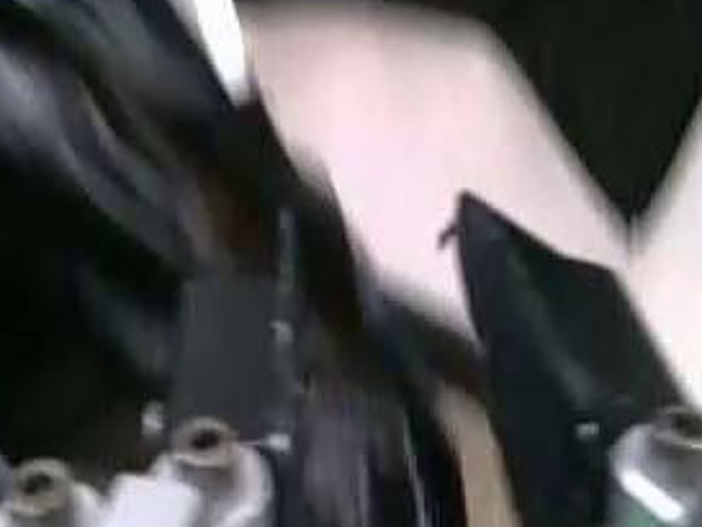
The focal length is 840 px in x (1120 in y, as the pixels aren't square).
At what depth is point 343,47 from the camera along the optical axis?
53.0cm

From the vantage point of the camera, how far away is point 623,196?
41.1 centimetres

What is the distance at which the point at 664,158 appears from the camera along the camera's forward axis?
0.390 metres

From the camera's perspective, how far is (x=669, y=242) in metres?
0.511

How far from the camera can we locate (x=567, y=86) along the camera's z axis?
42.9 cm

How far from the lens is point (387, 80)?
0.531 metres

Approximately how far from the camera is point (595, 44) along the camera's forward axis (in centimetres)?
40.8
